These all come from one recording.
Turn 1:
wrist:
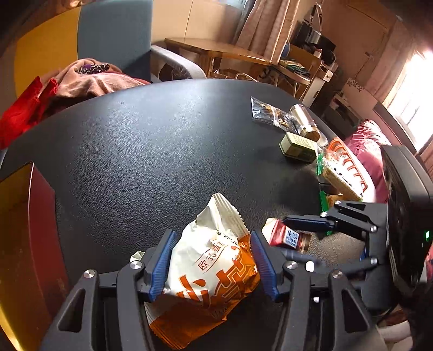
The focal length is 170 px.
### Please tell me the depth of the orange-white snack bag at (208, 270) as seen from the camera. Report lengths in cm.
9.1 centimetres

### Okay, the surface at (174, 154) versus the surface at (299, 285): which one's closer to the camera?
the surface at (299, 285)

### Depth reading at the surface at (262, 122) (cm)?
30.6 centimetres

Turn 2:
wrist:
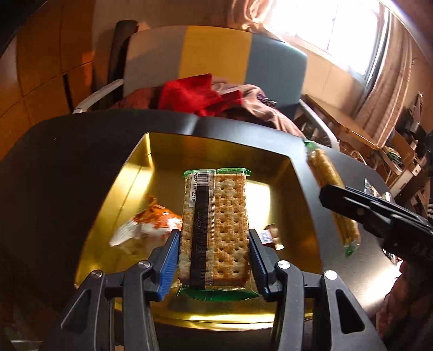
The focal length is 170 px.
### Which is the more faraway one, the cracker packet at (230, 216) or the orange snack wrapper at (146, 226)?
the orange snack wrapper

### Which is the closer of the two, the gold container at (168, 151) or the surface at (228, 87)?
the gold container at (168, 151)

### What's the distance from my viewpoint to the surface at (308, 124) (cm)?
112.0 centimetres

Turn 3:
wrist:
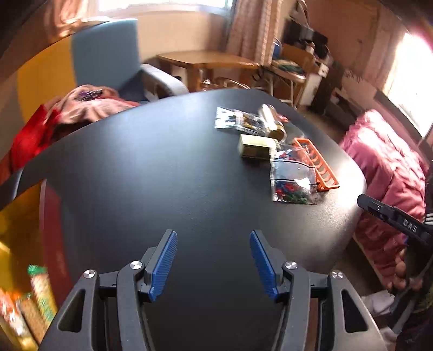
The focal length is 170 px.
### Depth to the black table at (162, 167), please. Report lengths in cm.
26.6 centimetres

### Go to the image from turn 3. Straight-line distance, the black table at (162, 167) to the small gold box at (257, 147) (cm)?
16.8 centimetres

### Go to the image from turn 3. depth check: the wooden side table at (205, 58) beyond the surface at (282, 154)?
yep

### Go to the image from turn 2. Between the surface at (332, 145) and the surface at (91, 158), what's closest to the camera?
the surface at (91, 158)

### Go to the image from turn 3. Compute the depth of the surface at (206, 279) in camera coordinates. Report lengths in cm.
17.4 centimetres

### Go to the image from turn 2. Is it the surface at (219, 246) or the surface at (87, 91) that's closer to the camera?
the surface at (219, 246)

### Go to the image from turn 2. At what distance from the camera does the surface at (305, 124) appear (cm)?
114.9 centimetres

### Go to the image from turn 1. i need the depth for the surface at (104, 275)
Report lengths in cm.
6.7 centimetres

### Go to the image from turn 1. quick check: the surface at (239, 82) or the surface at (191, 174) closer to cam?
the surface at (191, 174)

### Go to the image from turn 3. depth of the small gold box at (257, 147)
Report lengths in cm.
28.1 centimetres

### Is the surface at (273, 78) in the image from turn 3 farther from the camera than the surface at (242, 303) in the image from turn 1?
yep

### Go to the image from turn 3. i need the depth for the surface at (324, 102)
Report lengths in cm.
165.3 centimetres

